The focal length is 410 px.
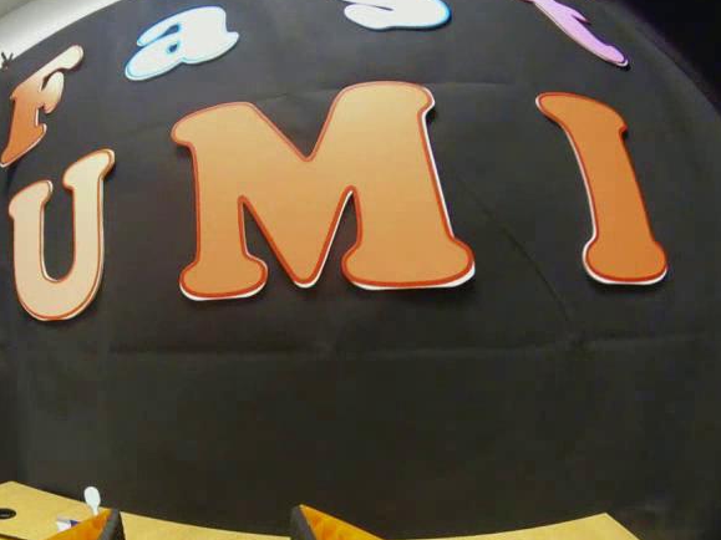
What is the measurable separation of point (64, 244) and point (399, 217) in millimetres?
522

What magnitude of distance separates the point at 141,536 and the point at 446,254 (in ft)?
1.953

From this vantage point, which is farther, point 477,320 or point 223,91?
point 223,91

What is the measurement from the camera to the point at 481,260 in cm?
44.6

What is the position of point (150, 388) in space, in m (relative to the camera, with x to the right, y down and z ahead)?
(-0.288, 0.187, 0.475)

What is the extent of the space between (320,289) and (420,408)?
0.197 m

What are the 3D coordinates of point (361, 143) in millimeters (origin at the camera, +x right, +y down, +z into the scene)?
(13, -173, 472)

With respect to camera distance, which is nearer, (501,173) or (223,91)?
(501,173)

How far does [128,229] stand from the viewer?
0.504m

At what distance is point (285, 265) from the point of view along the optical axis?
467mm

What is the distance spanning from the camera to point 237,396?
464 mm

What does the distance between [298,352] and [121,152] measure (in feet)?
1.454

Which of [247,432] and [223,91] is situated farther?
[223,91]

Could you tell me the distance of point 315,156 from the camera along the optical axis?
18.74 inches

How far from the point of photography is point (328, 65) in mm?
505

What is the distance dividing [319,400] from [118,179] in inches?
18.37

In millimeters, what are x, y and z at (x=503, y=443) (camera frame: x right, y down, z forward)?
(196, 218, 432)

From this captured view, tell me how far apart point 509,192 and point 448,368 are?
0.242 metres

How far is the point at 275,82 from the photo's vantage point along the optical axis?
51.0cm

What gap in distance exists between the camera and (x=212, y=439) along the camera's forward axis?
0.460m

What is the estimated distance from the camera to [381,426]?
1.464ft
